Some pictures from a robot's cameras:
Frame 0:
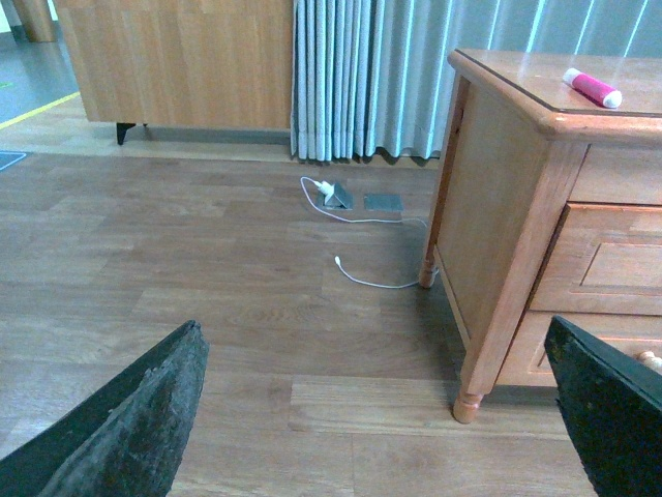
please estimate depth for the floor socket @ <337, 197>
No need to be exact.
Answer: It's 1.3m away.
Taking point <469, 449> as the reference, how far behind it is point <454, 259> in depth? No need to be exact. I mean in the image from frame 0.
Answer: About 0.1m.
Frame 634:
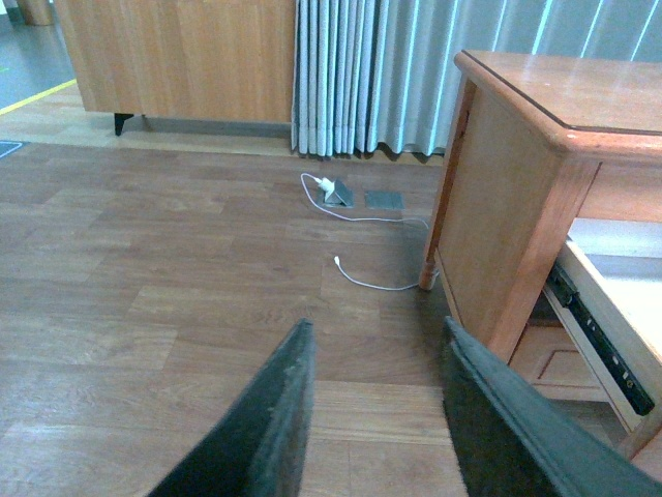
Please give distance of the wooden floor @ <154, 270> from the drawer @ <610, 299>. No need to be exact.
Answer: Estimated: 0.9m.
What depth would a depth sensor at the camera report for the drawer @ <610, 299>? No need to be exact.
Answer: Somewhere near 0.4m.
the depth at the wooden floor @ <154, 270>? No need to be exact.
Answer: I'd estimate 1.0m.
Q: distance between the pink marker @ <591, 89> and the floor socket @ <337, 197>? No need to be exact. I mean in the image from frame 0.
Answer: My estimate is 0.9m.
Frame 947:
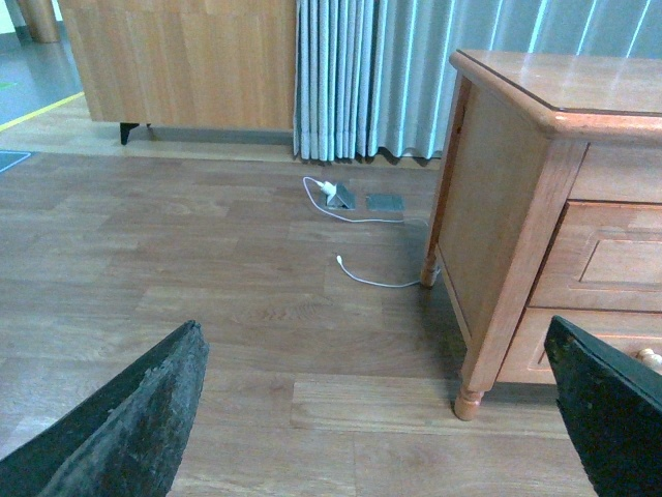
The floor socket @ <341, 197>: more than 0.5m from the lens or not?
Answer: yes
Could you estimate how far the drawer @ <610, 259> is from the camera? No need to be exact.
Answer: Depth: 0.5m.
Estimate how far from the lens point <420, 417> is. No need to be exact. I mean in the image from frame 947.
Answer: I'd say 0.7m.
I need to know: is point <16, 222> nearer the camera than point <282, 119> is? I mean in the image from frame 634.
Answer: yes
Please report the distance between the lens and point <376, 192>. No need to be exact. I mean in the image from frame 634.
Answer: It's roughly 1.4m from the lens.
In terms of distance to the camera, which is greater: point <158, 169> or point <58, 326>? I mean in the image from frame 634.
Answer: Looks like point <158, 169>.
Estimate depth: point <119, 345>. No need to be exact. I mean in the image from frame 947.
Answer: I'd estimate 0.8m.
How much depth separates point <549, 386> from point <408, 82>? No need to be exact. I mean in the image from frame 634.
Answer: 0.9m behind.
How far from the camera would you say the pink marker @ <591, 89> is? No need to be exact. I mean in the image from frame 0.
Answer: I'd estimate 0.4m.
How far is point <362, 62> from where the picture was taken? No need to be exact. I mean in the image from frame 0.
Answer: Maybe 1.4m.
